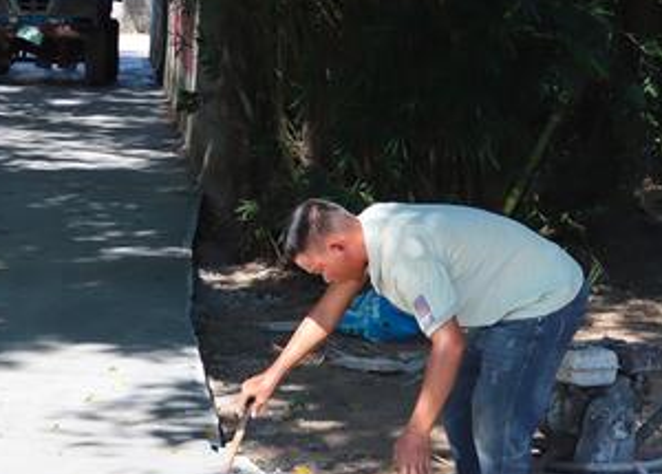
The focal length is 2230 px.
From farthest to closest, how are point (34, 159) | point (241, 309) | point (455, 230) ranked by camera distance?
point (34, 159) > point (241, 309) > point (455, 230)

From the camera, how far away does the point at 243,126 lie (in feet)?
49.6

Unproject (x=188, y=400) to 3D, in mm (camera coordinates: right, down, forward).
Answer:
(-632, 726, 9953)

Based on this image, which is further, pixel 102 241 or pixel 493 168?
pixel 102 241

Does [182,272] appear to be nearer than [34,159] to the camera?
Yes

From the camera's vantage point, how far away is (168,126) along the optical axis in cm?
2432

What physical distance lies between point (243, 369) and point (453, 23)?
2.17m

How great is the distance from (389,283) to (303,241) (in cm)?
29

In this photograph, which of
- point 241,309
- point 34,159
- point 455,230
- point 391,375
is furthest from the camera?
point 34,159

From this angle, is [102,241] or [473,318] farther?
[102,241]

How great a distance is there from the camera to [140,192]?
17.6 metres

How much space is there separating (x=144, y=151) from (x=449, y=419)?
1415 cm

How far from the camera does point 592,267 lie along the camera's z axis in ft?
42.2

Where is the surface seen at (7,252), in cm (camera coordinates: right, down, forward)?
(-205, 10, 1431)

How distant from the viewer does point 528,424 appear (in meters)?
7.24

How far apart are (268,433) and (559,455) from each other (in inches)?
88.0

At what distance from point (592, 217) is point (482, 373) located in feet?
22.0

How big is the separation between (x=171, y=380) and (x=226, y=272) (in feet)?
13.9

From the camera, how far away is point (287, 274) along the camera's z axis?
1396cm

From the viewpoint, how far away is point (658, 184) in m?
14.3

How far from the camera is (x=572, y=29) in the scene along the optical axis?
39.1 feet

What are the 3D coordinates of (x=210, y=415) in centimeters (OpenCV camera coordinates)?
(-52, 77, 962)

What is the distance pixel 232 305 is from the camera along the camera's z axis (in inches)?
527
